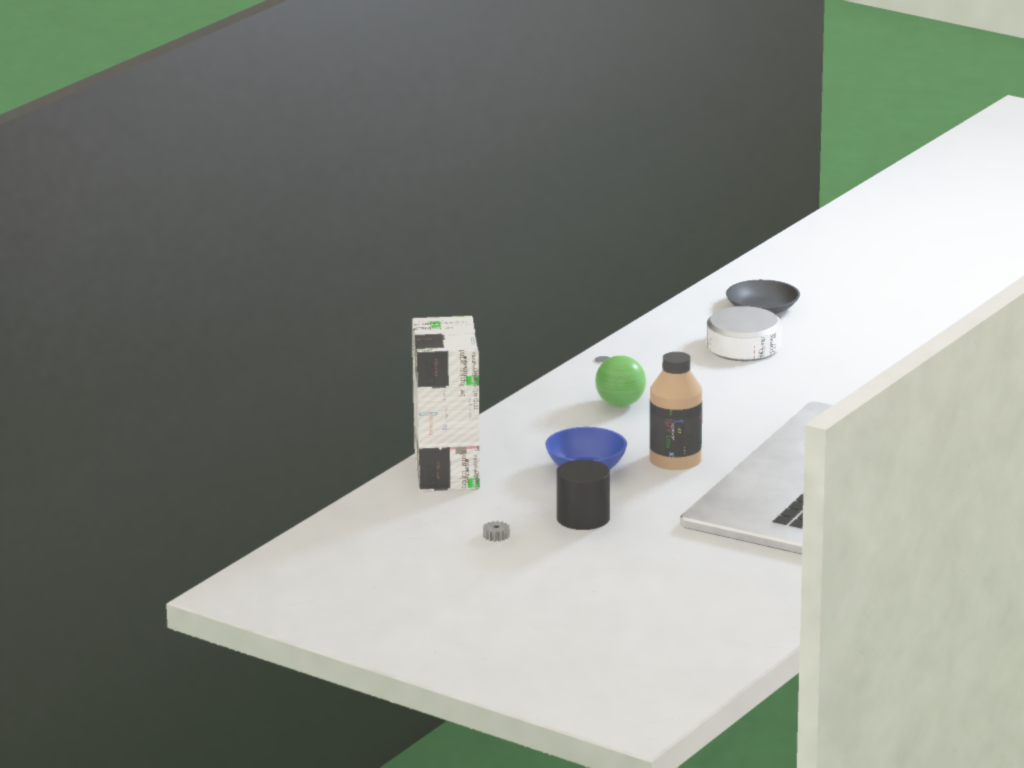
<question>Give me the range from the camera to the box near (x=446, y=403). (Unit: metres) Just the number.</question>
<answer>3.95</answer>
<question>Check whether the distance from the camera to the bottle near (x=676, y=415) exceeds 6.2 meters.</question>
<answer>No.</answer>
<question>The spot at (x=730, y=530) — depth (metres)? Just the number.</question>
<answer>3.88</answer>
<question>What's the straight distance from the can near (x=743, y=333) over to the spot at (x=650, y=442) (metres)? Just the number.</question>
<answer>0.29</answer>
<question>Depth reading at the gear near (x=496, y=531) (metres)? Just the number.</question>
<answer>3.88</answer>
